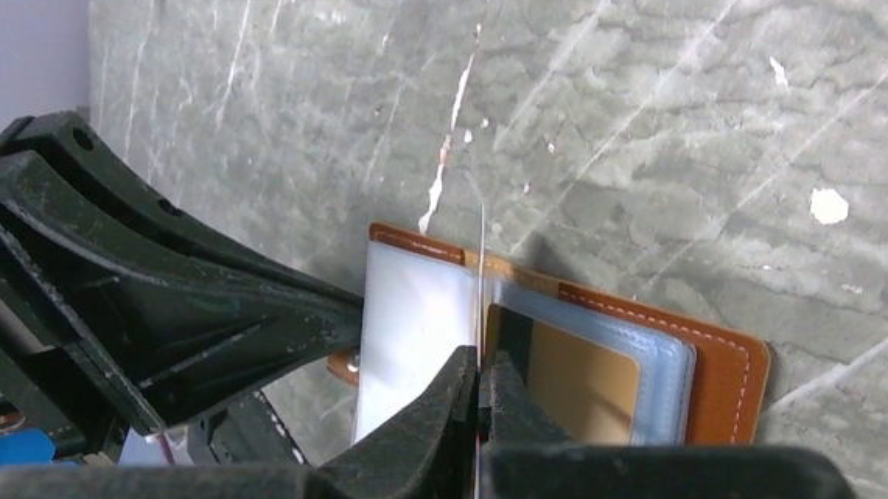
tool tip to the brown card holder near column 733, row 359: 2.2 inches
